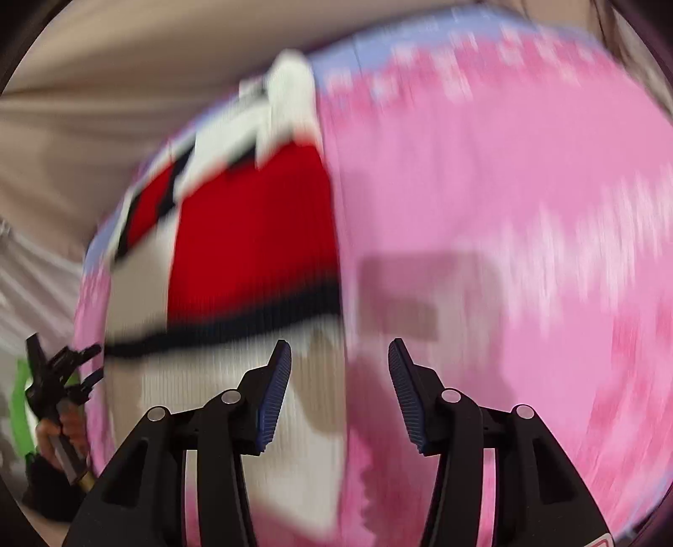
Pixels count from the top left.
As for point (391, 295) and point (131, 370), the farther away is point (131, 370).
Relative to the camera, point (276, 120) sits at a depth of 25 cm.
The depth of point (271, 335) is 18 cm.
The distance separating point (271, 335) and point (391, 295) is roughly 9 cm.
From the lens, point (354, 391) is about 15 cm away.
